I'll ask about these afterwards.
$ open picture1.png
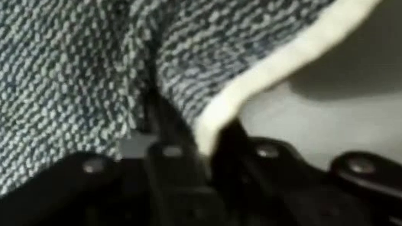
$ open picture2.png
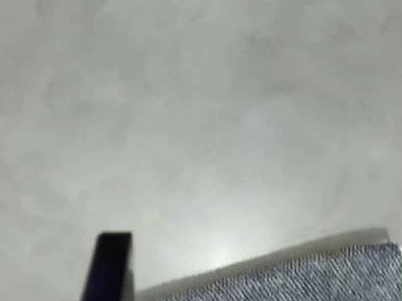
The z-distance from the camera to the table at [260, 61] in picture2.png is twenty-two inches.
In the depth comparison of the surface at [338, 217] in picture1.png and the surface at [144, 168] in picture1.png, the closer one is the surface at [338, 217] in picture1.png.
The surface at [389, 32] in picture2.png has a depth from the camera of twenty-three inches.
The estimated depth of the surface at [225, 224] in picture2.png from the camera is twenty-two inches.
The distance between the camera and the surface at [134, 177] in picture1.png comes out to five inches.
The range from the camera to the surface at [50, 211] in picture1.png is four inches.
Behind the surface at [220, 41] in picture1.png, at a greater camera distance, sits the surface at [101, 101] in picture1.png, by one inch.
